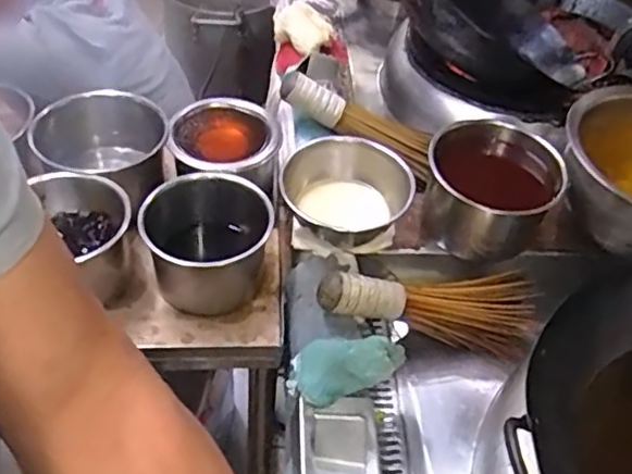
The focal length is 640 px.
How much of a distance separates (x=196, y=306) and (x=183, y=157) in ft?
0.663

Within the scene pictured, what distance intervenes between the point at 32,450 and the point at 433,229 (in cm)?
62.2

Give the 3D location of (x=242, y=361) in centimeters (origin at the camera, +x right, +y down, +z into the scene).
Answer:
(-9.0, 15.2, 78.0)

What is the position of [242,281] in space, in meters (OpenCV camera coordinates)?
(-0.092, 0.055, 0.798)

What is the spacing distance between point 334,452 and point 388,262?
324 millimetres

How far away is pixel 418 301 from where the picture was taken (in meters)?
0.791

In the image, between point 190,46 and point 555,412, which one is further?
point 190,46

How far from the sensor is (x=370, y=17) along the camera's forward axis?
1459 millimetres

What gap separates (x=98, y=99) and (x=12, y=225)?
66.9 cm

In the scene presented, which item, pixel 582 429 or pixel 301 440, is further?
pixel 582 429

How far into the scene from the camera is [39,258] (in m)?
0.317

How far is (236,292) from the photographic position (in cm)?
80.4

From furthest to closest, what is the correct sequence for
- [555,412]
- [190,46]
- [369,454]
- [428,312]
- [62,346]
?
1. [190,46]
2. [428,312]
3. [369,454]
4. [555,412]
5. [62,346]

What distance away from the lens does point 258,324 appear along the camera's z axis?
79.0cm

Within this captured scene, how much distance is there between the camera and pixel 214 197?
2.770 feet

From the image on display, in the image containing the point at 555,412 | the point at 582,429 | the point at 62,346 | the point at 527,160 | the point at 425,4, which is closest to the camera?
the point at 62,346

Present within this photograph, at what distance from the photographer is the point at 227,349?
0.775 m

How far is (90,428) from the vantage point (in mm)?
350

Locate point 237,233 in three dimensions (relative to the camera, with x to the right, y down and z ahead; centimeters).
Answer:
(-10.6, -0.5, 86.1)

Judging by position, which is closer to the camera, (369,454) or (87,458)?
(87,458)

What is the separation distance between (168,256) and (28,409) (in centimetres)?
40.0

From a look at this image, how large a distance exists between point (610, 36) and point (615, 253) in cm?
59.9

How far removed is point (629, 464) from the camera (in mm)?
706
